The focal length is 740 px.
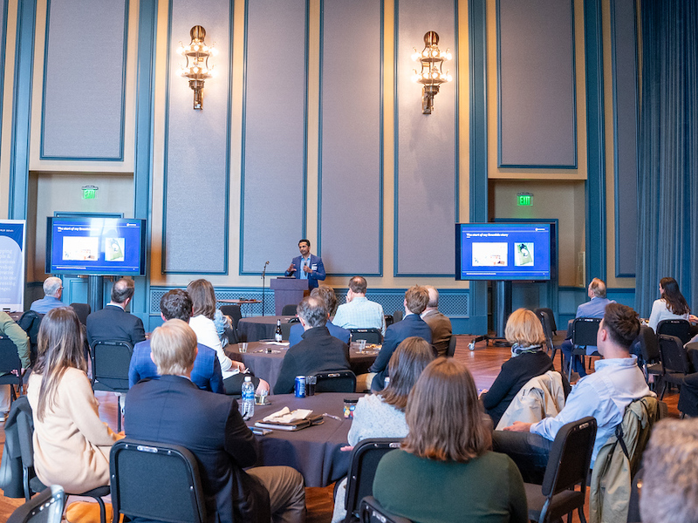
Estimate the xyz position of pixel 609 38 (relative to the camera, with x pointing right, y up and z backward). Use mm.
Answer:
(3994, 3431, -11579)

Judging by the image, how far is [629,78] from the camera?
1160 centimetres

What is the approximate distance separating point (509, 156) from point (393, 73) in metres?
2.20

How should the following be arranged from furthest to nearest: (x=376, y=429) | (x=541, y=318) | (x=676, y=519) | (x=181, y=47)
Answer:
(x=181, y=47) > (x=541, y=318) > (x=376, y=429) > (x=676, y=519)

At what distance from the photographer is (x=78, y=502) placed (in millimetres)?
3152

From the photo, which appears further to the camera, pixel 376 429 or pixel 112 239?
pixel 112 239

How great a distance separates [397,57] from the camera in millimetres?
11364

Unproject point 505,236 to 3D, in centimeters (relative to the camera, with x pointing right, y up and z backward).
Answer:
(224, 36, -1074)

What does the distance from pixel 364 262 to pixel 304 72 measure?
3.02 meters

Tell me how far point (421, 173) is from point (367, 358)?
6.38m

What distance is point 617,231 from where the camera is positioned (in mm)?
11594

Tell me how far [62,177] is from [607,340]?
33.1 feet

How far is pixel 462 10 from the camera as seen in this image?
11.5 m

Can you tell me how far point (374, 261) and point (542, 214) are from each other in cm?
304

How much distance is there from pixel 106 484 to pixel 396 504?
4.68ft

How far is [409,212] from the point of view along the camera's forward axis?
11304mm

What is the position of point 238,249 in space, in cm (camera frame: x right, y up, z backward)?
(-167, 18, -1103)

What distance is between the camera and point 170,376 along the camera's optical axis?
2.59 meters

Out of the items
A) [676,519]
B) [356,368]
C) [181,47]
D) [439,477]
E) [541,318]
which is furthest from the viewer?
[181,47]

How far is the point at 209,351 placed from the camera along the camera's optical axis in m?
3.77

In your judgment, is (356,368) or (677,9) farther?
(677,9)

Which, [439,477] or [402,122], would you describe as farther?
[402,122]

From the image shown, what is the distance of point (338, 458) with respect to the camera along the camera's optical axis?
114 inches
